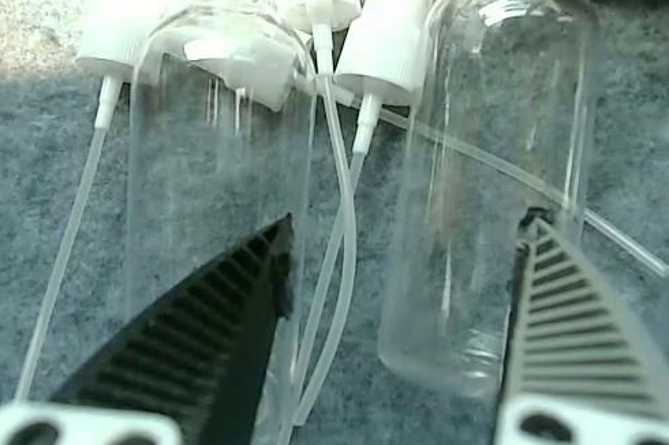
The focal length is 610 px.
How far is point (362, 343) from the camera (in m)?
0.166
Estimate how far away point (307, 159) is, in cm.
17.6
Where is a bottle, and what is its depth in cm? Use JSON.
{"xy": [511, 30], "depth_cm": 17.2}
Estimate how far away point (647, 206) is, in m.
0.159
